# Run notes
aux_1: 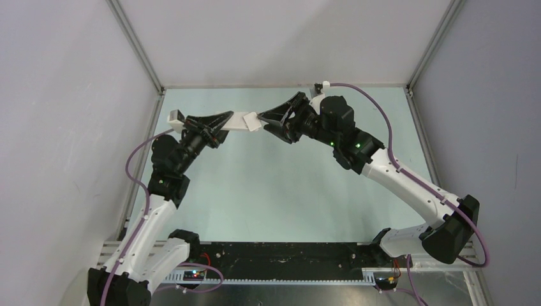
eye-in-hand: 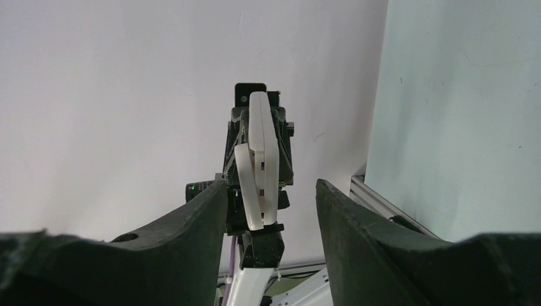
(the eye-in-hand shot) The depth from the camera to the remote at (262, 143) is 14.7 centimeters.
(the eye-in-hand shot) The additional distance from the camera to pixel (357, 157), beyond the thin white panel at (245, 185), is 63.9 centimeters.
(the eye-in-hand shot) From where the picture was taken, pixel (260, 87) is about 35.1 centimeters away.
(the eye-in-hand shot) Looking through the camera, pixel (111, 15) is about 56.8 centimeters away.
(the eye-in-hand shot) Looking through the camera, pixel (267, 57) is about 65.9 centimeters away.
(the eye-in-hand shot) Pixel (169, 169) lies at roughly 68.5 centimeters from the camera.
